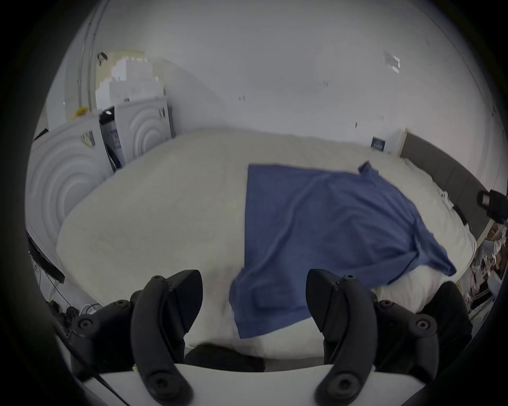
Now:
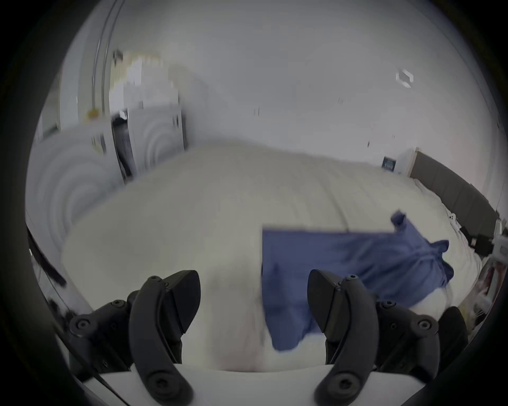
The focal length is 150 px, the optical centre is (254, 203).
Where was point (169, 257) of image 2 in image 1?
[155, 233]
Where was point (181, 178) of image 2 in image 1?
[168, 164]
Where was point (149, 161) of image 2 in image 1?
[137, 151]
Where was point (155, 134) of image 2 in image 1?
[142, 125]
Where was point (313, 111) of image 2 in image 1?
[299, 94]
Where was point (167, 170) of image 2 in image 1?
[155, 158]
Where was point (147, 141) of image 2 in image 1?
[134, 133]
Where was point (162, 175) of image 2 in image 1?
[150, 163]
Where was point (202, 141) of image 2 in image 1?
[189, 130]
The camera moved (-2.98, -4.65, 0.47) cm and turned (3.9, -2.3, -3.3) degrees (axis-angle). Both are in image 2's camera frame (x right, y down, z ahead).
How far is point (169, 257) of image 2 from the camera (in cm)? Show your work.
Match in image 1: (155, 233)
Lens distortion: too large to triangulate
Depth ≈ 29.8 cm
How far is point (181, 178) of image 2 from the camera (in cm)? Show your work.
Match in image 1: (168, 164)
Lens distortion: too large to triangulate
Depth ≈ 63.6 cm
